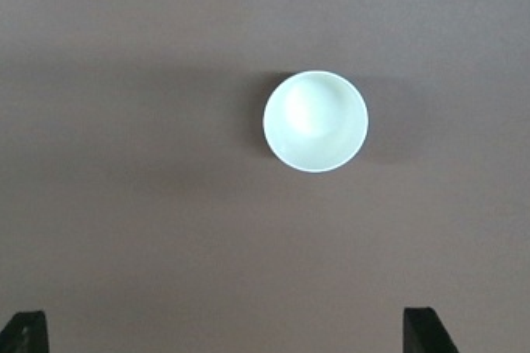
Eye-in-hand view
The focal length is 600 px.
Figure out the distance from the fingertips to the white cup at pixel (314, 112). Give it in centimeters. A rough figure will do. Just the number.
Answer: 36
